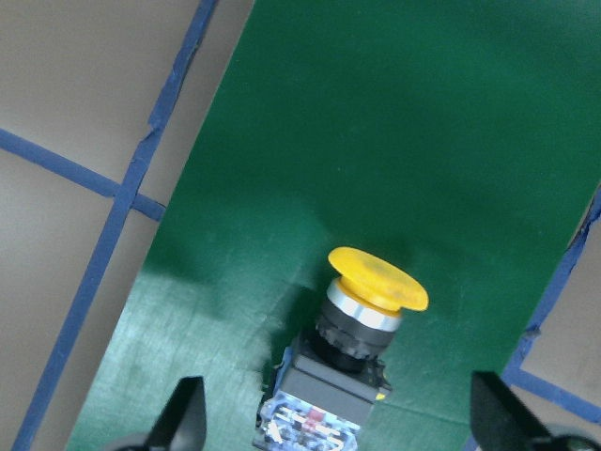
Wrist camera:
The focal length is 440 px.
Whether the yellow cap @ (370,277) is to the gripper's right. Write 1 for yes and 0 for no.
1
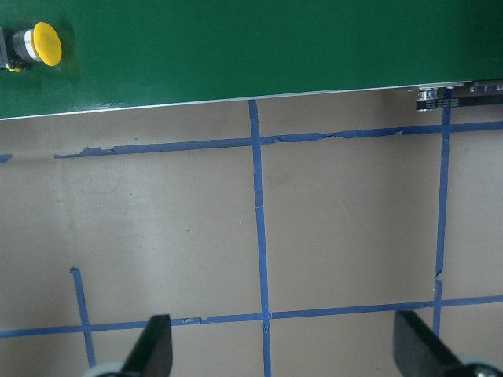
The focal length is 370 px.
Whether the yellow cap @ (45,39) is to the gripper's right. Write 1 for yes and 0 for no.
0
